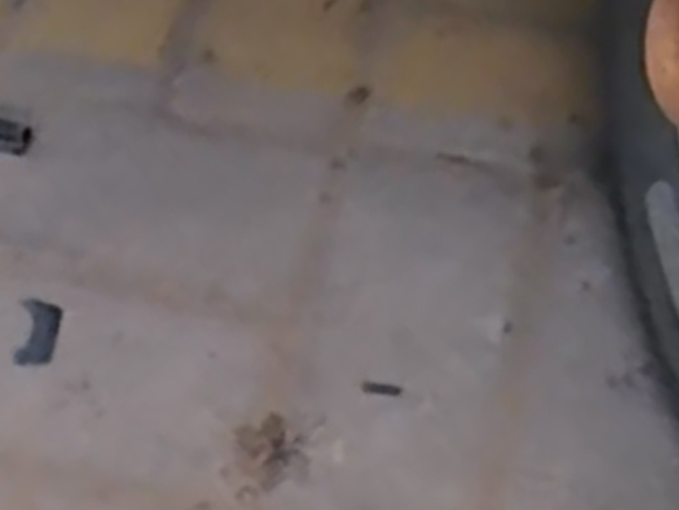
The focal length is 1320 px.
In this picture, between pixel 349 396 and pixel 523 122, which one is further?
pixel 523 122

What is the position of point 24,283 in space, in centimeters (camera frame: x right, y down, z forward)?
(-15.2, 1.4, 62.8)

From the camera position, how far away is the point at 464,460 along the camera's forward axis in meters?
0.580

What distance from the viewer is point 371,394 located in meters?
0.598

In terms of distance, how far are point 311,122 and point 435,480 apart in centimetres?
20.2

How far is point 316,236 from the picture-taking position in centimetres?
64.2

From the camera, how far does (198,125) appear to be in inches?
26.70

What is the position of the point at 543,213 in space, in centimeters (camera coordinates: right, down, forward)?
(9.9, -2.0, 64.5)

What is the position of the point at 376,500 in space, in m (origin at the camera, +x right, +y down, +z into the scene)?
(0.016, 0.107, 0.573)

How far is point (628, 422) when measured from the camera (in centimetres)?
59.0

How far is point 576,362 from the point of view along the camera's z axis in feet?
1.983

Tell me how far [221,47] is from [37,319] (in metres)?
0.183

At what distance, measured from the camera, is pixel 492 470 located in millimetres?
577

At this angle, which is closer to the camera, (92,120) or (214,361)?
(214,361)

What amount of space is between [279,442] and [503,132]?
0.199 m

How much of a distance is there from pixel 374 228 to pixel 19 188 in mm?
180

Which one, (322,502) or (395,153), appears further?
(395,153)

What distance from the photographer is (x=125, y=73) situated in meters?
0.690

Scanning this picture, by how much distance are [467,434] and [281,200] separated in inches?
5.95

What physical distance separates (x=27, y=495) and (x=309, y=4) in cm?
30.5

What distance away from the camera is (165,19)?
71.1 centimetres
